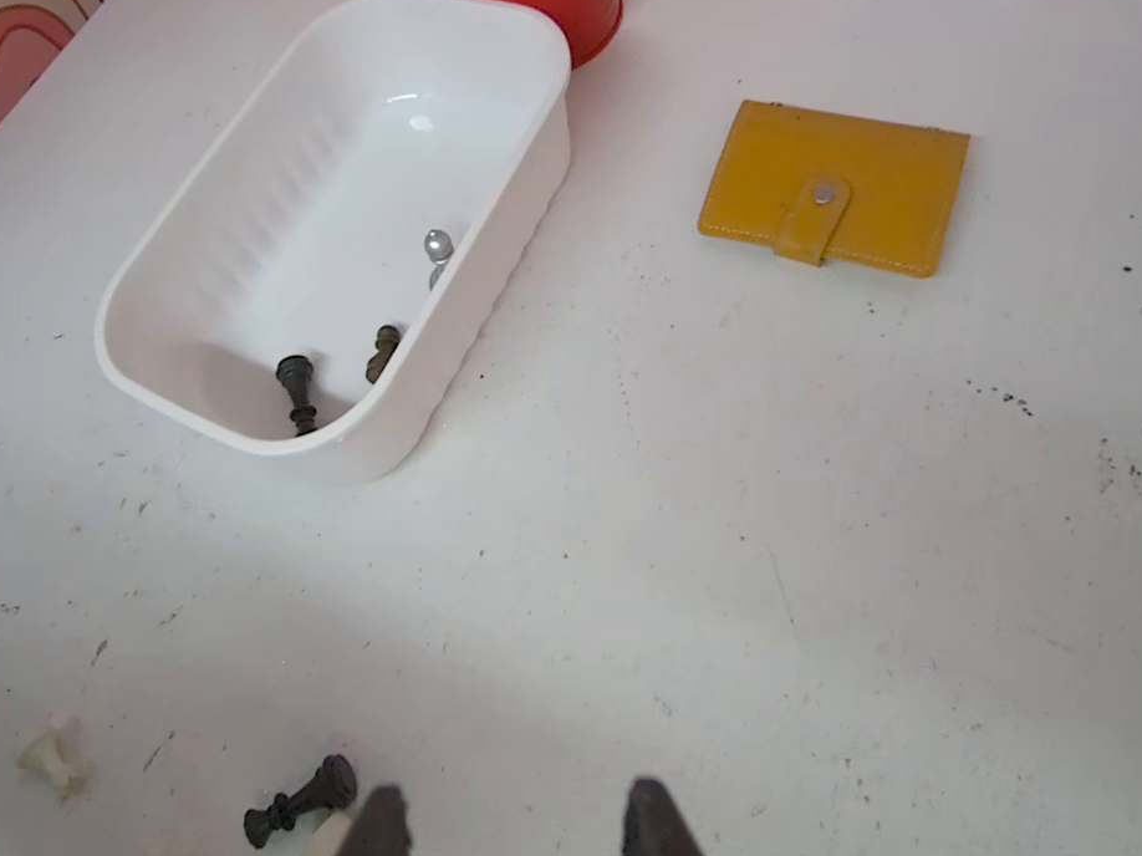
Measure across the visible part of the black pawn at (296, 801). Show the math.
Physical size ~ 4.5 cm
Edges: (244, 828), (353, 773)
Size in the image = sqrt((353 - 244)**2 + (828 - 773)**2) = 122 px
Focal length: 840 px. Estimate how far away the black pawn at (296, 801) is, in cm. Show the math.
Distance from the camera = focal length * physical size / size in the image = 840 * 4.5 / 122 = 31.0 cm
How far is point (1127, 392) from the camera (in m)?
0.325
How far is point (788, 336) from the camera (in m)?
0.372
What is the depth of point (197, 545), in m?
0.392
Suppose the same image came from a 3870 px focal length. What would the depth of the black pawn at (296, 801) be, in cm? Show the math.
Distance from the camera = focal length * physical size / size in the image = 3870 * 4.5 / 122 = 142.7 cm
